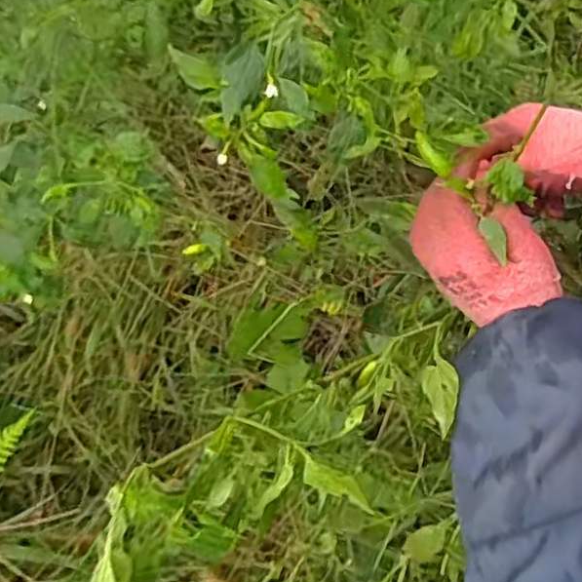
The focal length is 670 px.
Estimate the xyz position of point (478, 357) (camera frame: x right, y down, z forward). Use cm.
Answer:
(11.2, 3.8, 38.4)

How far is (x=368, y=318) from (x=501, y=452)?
305 mm

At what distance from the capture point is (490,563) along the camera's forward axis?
1.046 feet

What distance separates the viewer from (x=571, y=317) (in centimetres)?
36.9

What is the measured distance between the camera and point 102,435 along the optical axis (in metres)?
1.098

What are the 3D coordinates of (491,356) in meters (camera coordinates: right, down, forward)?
(0.118, 0.037, 0.377)

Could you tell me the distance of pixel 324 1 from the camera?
42.5 cm

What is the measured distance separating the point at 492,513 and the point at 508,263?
0.134m

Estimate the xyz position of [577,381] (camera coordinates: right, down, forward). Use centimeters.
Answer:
(15.8, 5.0, 34.7)

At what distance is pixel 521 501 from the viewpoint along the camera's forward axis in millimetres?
330

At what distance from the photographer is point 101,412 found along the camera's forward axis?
111.0 cm

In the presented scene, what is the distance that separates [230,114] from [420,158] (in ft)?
0.359

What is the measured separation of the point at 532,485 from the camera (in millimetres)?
332

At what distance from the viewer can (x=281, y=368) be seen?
1096mm

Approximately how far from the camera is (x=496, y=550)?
32.0 cm
